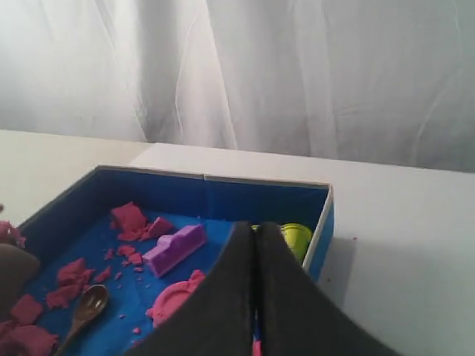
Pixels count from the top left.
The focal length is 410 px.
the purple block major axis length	9.9 centimeters.
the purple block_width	4.5 centimeters.
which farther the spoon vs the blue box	The blue box.
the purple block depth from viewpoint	58.4 centimeters.
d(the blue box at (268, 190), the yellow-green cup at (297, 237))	9.0 centimeters.
